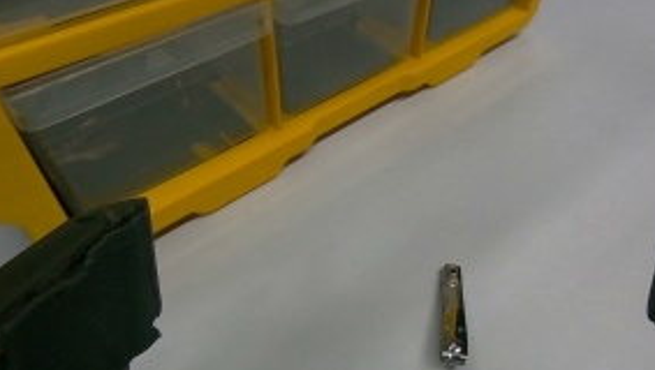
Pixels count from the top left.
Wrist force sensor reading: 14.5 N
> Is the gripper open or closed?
Open
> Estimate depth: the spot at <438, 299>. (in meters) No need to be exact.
About 0.25 meters.
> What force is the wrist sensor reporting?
14.5 N
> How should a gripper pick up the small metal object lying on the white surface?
Grip it across its narrow width
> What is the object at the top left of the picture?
A yellow organizer with clear drawers
